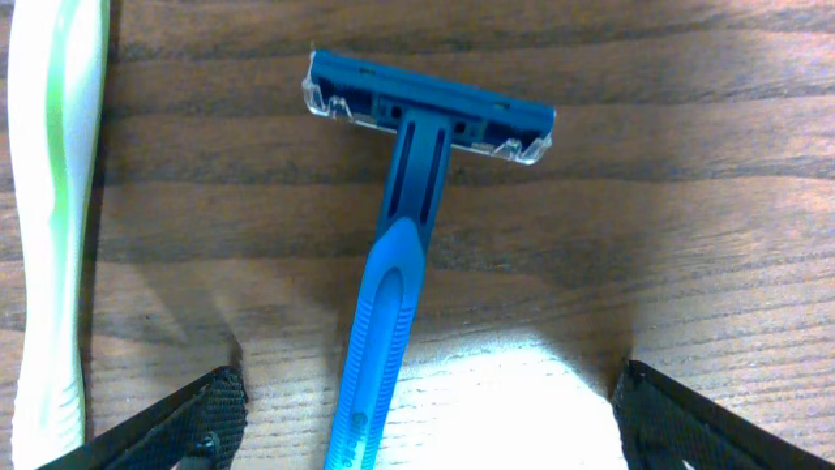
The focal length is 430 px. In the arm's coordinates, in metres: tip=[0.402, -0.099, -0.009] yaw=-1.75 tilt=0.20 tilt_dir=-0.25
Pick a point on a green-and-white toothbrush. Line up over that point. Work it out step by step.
Green-and-white toothbrush: at (54, 223)
Going straight down, the gripper lands at: (417, 384)
Offset right in the picture ≈ -0.066 m
Offset up in the picture ≈ 0.039 m
Picture right, in the arm's axes = (cos(yaw), sin(yaw)) = (cos(-1.75), sin(-1.75)) = (-0.178, -0.984)
Picture up, in the arm's axes = (-sin(yaw), cos(yaw)) = (0.984, -0.178)
Move = offset right * picture right + offset up * picture up = -0.066 * (-0.178, -0.984) + 0.039 * (0.984, -0.178) = (0.050, 0.058) m
Target = tip + move = (0.402, -0.099) + (0.050, 0.058) = (0.452, -0.041) m
Distance to move = sqrt(0.050^2 + 0.058^2) = 0.077 m
Lined up before the move (within 0.02 m)? 0.077 >= 0.02, so no
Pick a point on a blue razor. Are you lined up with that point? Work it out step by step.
Blue razor: at (397, 266)
Going straight down, the gripper lands at: (417, 384)
Offset right in the picture ≈ -0.003 m
Offset up in the picture ≈ 0.035 m
Picture right, in the arm's axes = (cos(yaw), sin(yaw)) = (cos(-1.75), sin(-1.75)) = (-0.178, -0.984)
Picture up, in the arm's axes = (-sin(yaw), cos(yaw)) = (0.984, -0.178)
Move = offset right * picture right + offset up * picture up = -0.003 * (-0.178, -0.984) + 0.035 * (0.984, -0.178) = (0.035, -0.003) m
Target = tip + move = (0.402, -0.099) + (0.035, -0.003) = (0.437, -0.102) m
Distance to move = sqrt(0.035^2 + (-0.003)^2) = 0.035 m
Lined up (within 0.02 m)? 0.035 >= 0.02, so no
